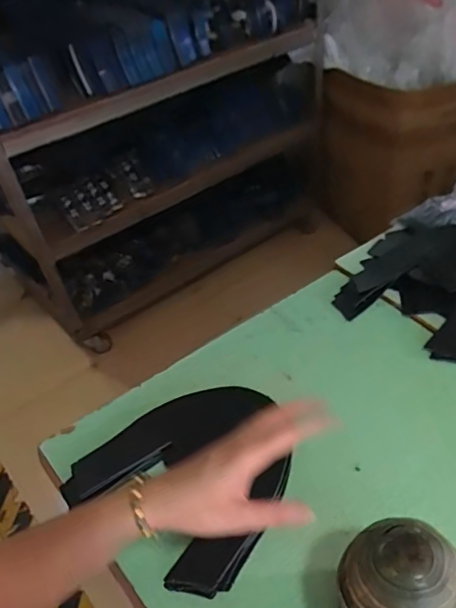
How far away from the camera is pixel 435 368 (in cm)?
66.5

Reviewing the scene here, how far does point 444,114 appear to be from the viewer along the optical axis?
177.4cm

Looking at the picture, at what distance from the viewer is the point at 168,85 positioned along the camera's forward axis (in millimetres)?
1565

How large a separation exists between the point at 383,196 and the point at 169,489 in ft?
6.155

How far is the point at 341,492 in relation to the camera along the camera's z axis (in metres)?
0.543

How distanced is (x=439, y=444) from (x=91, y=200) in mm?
1291

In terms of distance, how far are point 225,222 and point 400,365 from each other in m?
1.392

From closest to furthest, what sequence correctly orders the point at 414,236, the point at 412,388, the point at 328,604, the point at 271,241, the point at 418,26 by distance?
the point at 328,604 → the point at 412,388 → the point at 414,236 → the point at 418,26 → the point at 271,241

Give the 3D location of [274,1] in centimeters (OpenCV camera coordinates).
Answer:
(15.3, -80.9, 165.7)

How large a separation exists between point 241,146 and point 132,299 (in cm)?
60.9

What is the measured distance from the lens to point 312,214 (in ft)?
6.978

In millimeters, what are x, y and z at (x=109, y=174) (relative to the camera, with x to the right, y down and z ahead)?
(-315, -327, 1590)

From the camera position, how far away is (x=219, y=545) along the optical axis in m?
0.504

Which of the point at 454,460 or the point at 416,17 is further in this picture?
the point at 416,17

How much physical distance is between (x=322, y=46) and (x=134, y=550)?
1.761 m

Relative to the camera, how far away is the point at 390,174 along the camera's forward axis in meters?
1.965

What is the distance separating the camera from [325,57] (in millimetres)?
1872

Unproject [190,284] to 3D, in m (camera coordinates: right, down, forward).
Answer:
(-0.125, -0.038, 2.008)

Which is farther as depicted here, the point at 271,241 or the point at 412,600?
the point at 271,241

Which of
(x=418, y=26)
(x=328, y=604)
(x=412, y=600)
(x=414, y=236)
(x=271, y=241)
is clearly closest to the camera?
(x=412, y=600)

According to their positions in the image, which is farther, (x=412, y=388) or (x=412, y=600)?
(x=412, y=388)

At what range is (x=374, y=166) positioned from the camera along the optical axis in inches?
76.71

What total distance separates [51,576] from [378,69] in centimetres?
183.0
